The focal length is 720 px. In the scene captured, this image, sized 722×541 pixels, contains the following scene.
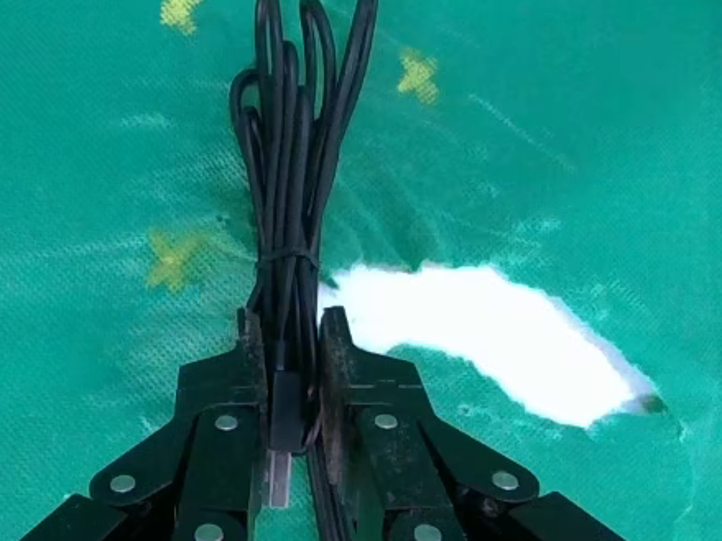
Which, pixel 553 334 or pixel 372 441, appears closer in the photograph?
pixel 372 441

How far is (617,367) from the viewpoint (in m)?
0.21

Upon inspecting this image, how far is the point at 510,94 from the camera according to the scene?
0.22 m

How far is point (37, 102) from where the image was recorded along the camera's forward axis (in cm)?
16.8

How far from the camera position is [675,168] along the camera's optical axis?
232 mm

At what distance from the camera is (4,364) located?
155 millimetres

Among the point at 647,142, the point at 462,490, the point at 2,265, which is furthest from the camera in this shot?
the point at 647,142

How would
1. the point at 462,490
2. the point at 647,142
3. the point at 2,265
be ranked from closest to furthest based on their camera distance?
the point at 462,490, the point at 2,265, the point at 647,142

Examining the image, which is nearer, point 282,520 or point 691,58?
point 282,520

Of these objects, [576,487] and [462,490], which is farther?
[576,487]

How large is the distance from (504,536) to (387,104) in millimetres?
133

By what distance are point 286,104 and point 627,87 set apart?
116 mm

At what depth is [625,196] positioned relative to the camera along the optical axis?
0.22 metres

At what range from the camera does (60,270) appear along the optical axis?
16.3cm

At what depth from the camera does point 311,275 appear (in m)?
0.16

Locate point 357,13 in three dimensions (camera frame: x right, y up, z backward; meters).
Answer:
(-0.002, 0.066, -0.190)

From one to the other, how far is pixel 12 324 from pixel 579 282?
153 mm

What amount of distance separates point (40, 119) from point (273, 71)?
0.06 m

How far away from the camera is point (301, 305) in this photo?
15.7cm

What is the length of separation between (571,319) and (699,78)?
3.52 inches

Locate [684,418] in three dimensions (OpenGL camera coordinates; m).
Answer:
(0.091, -0.043, -0.220)

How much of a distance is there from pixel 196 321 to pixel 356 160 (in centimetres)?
6.1

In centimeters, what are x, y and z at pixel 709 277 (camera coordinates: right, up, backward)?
(10.1, -0.3, -23.1)
